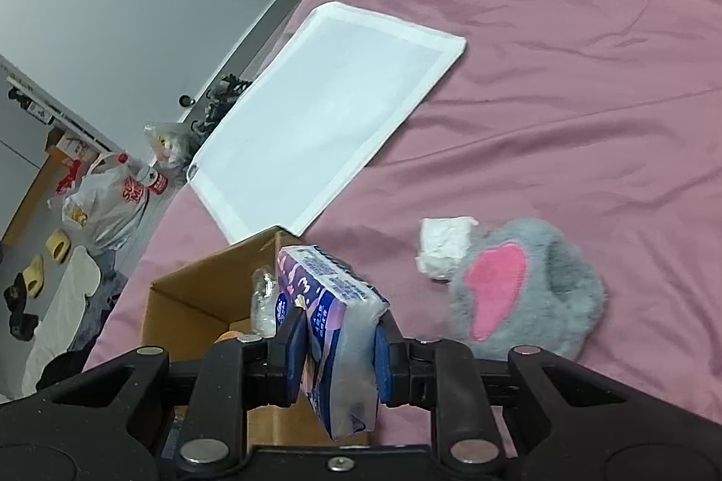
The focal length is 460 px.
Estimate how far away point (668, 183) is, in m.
0.251
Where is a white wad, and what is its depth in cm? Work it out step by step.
Location: (442, 242)
Edges: (441, 282), (450, 218)
Apparent span = √((450 − 441)² + (282 − 218)²) = 65 px
Actual span ≈ 4.3 cm
Distance from the camera = focal length × actual span / apparent span = 460 × 4.3 / 65 = 30.4 cm
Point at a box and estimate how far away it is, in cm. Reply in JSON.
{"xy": [199, 295], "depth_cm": 36.8}
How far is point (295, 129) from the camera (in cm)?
49.0
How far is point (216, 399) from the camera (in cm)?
7.0
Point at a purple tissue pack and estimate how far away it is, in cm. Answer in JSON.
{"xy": [334, 325], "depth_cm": 12.0}
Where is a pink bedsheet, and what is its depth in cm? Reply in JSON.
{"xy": [637, 79], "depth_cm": 30.0}
